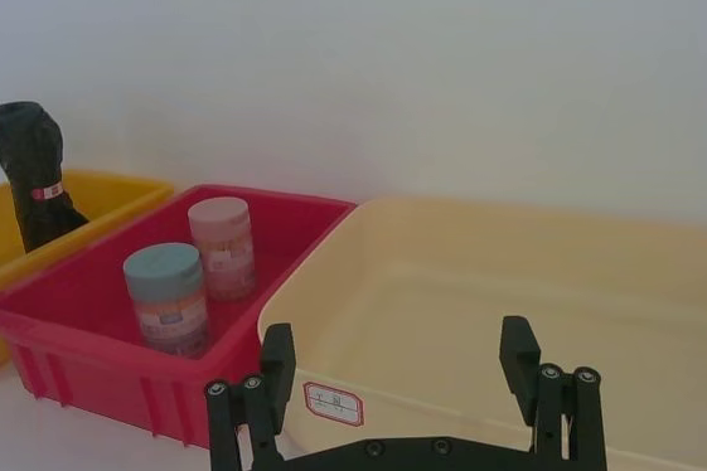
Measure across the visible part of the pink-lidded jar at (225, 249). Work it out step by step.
Physical size ≈ 8.9 cm
Edge pixels: (215, 197), (235, 299)
Apparent size = √((235 − 215)² + (299 − 197)²) = 104 px
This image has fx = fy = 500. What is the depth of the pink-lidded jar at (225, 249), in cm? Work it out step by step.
Depth = focal length × physical size / apparent size = 500 × 8.9 / 104 = 42.8 cm
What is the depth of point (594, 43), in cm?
37.2
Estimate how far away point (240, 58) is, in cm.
45.1
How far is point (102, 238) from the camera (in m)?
0.391
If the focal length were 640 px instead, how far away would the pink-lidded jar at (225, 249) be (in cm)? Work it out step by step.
Depth = focal length × physical size / apparent size = 640 × 8.9 / 104 = 54.8 cm
